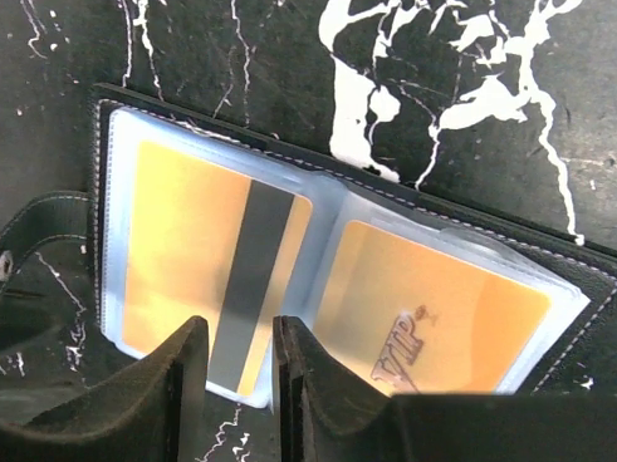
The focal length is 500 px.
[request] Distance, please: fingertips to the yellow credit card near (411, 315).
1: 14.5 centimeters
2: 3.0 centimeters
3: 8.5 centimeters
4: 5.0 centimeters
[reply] 4
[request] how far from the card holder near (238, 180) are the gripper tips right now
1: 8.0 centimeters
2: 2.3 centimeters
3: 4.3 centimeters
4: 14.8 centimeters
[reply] 3
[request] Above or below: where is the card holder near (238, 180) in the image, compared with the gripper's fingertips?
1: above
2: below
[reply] 1
